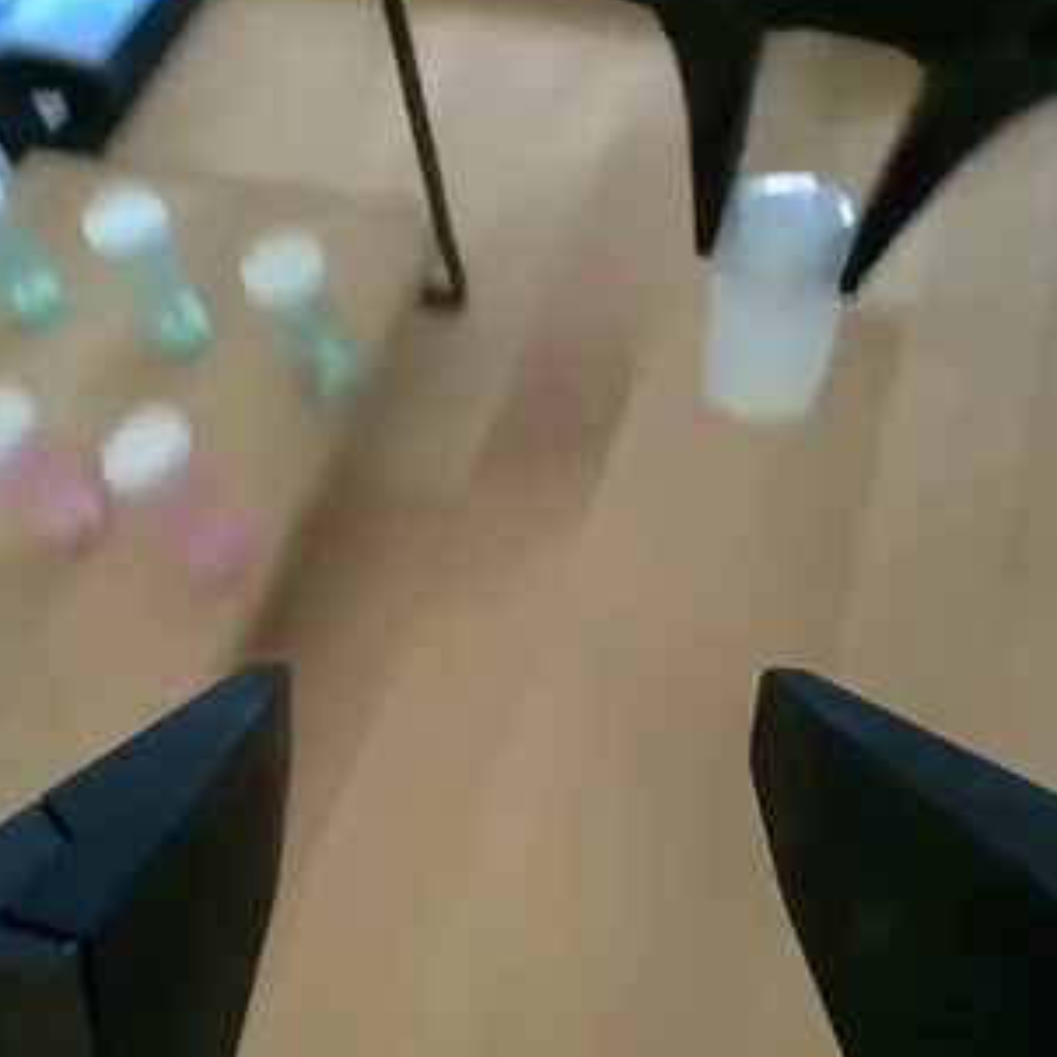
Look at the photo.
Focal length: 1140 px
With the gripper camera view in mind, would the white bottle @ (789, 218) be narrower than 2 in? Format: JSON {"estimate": true}
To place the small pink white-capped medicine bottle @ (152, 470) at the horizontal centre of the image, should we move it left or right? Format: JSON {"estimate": "right"}
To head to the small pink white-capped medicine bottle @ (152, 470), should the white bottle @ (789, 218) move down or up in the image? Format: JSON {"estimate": "down"}
